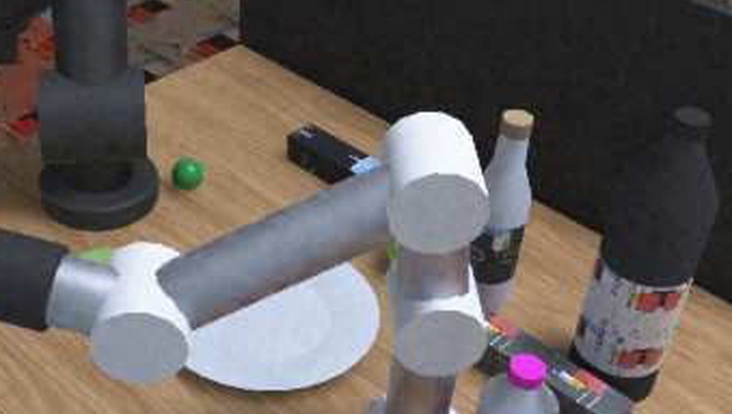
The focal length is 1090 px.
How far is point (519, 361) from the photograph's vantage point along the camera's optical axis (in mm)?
941

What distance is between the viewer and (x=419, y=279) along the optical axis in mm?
866

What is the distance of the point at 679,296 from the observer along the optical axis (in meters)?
1.03

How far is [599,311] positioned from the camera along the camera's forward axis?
1059 mm

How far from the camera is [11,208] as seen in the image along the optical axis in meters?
1.27

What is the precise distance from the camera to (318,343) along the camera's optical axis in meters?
1.13

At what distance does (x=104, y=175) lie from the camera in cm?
123.6

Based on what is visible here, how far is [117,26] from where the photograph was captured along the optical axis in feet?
3.92

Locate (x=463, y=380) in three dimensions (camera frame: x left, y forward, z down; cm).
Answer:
(-9.7, 111.2, 17.6)

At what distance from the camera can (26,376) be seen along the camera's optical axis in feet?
3.46
